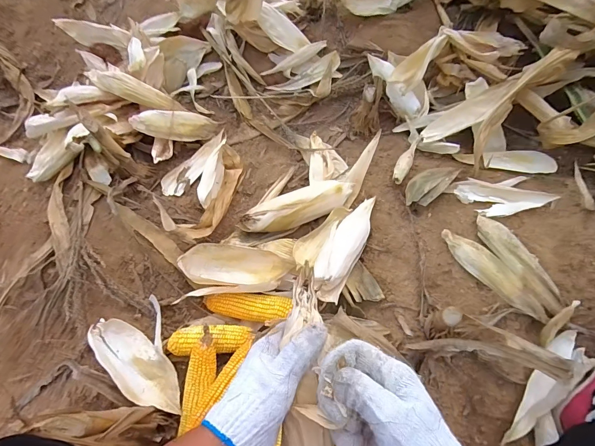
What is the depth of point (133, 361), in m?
0.605
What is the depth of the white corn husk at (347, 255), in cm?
71.3
